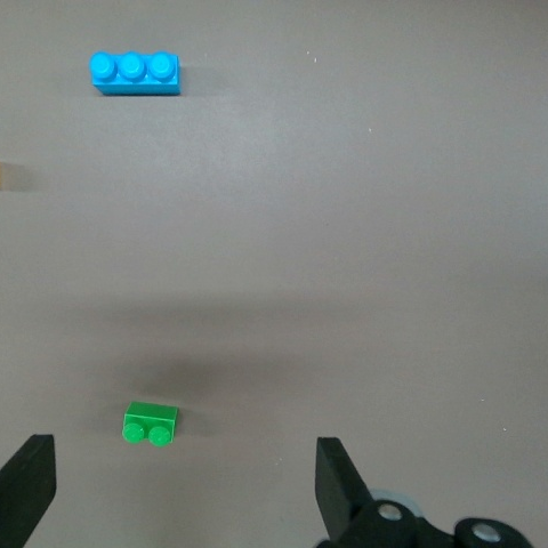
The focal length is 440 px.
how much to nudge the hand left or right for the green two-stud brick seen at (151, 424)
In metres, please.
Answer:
left: 0.069 m
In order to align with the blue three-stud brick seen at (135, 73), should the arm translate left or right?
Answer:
left
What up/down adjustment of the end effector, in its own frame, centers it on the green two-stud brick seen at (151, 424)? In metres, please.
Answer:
down: 0.147 m
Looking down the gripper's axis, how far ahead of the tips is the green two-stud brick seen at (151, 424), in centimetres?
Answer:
~36.2 cm
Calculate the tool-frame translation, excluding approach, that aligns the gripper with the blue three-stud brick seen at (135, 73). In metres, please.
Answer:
left: 0.076 m; up: 0.252 m
